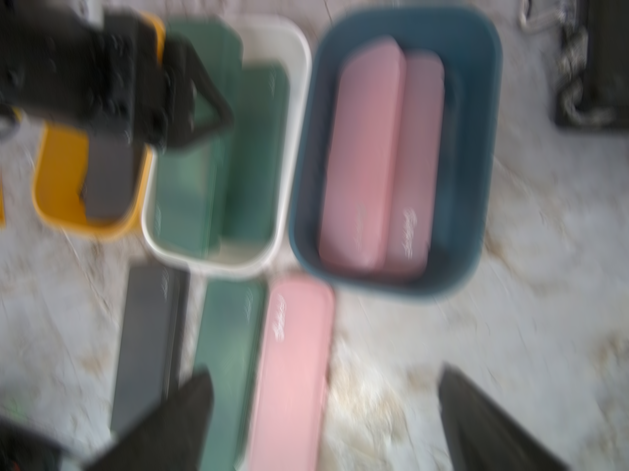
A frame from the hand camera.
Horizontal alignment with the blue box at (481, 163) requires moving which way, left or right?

right

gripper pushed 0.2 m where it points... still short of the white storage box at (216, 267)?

no

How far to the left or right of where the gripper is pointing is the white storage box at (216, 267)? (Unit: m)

0.110 to the left

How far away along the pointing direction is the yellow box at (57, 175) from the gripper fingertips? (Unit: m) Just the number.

0.266

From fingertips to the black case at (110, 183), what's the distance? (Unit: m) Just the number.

0.349

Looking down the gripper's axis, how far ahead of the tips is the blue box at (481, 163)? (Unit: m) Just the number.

0.158

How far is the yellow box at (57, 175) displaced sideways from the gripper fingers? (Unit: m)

0.344 to the left

